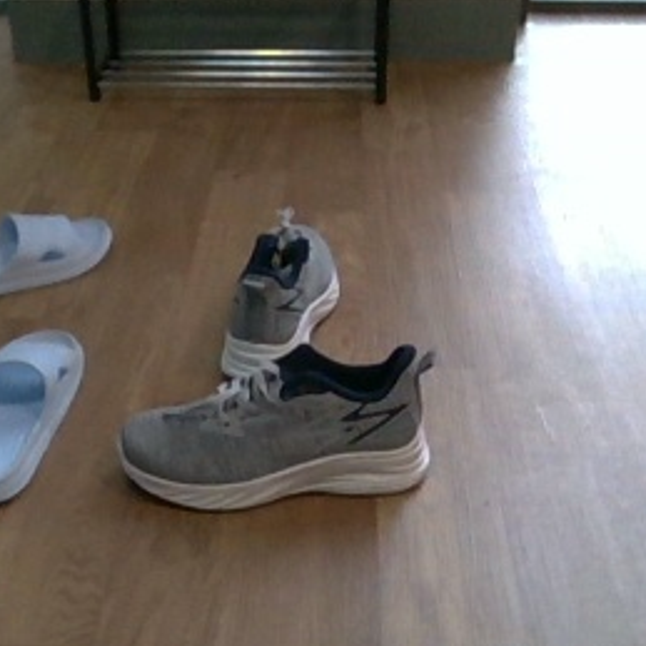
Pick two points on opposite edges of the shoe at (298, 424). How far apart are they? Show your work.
True span: about 24.9 cm
Edge pixels: (121, 442), (419, 412)
Apparent span = sqrt((419 - 121)^2 + (442 - 412)^2) = 300 px
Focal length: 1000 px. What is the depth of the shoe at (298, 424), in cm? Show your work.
Distance = focal length * true span / apparent span = 1000 * 24.9 / 300 = 83.0 cm
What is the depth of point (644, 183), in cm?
135.2
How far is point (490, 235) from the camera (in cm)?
122.3
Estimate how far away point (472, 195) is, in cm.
132.1
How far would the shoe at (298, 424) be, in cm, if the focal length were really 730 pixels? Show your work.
Distance = focal length * true span / apparent span = 730 * 24.9 / 300 = 60.6 cm
